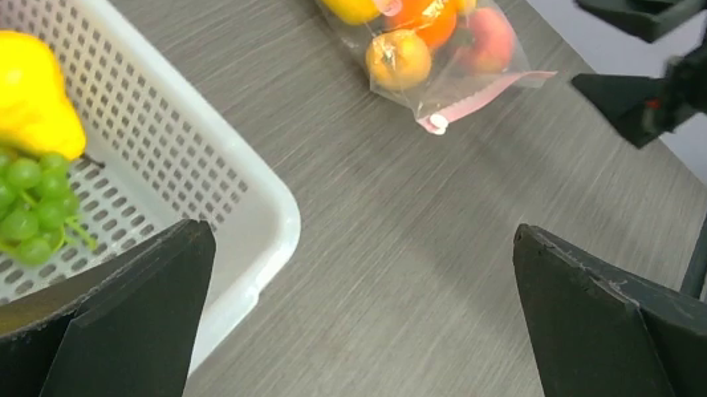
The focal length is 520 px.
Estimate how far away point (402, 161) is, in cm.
50.7
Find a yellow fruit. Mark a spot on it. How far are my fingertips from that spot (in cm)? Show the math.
Where the fingertips would meet: pixel (360, 232), depth ≈ 14.9 cm
Yellow fruit: pixel (7, 92), depth ≈ 30.7 cm
Ahead = object depth − fingertip depth = 30.7 − 14.9 = 15.8 cm
Right of the fingertips ≈ -21.5 cm
Down from the fingertips ≈ -6.4 cm
Total distance = √(ahead² + right² + down²) = √(15.8² + (-21.5)² + (-6.4)²) = 27.4 cm
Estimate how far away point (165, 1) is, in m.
0.471
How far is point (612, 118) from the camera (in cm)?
44.8
